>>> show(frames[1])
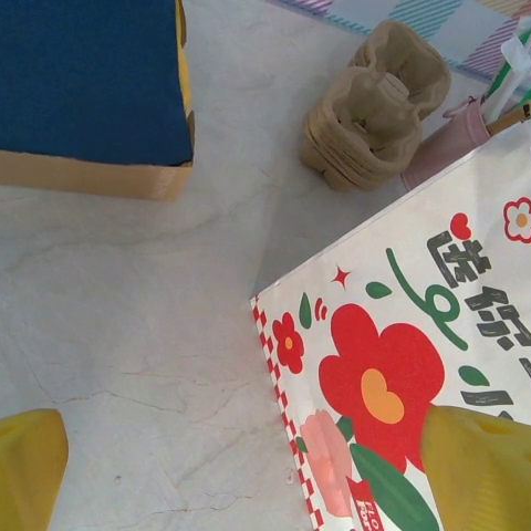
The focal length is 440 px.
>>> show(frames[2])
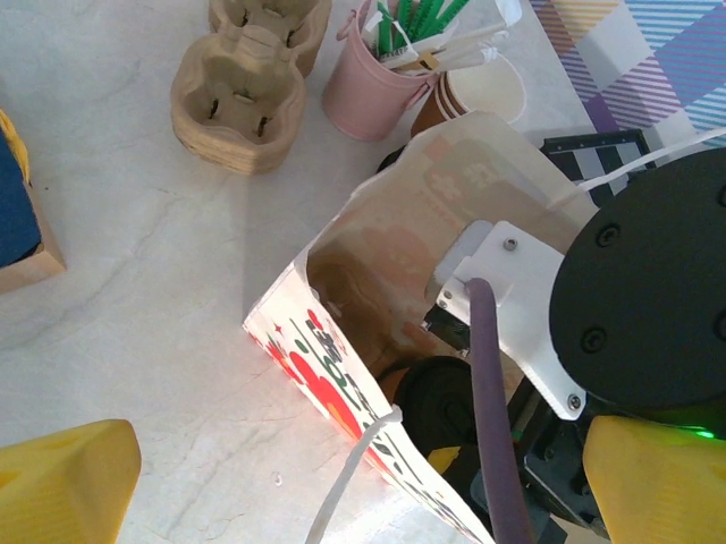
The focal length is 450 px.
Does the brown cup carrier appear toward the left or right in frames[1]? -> Right
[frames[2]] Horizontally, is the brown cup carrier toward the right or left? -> Left
